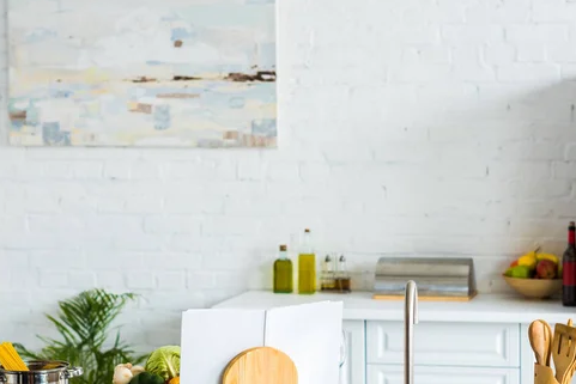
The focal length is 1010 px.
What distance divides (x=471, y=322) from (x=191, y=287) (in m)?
1.41

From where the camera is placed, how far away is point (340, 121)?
4547mm

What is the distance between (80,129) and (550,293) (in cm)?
225

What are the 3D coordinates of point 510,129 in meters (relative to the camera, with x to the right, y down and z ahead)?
(0.98, -0.27, 4.41)

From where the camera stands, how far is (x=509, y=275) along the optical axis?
14.0 ft

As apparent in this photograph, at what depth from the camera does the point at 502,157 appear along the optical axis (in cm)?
441

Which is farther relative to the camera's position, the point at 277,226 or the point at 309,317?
the point at 277,226

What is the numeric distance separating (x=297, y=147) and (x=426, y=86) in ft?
2.11

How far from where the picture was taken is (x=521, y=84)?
440 cm

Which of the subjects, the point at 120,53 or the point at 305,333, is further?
the point at 120,53

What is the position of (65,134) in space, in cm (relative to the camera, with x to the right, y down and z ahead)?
(-104, -27, 475)

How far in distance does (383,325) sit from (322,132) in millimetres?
1027

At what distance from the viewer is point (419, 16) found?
4467 millimetres

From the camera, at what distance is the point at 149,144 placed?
15.4 feet

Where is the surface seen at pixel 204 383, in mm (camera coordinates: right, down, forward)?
(-193, 442, 2328)

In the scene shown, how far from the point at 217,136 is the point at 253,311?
91.6 inches

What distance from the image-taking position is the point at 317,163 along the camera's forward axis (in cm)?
457

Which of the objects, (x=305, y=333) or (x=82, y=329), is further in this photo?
(x=82, y=329)

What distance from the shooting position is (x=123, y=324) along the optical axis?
4733mm

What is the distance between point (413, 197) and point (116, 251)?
1.41 metres

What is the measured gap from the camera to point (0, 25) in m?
4.84
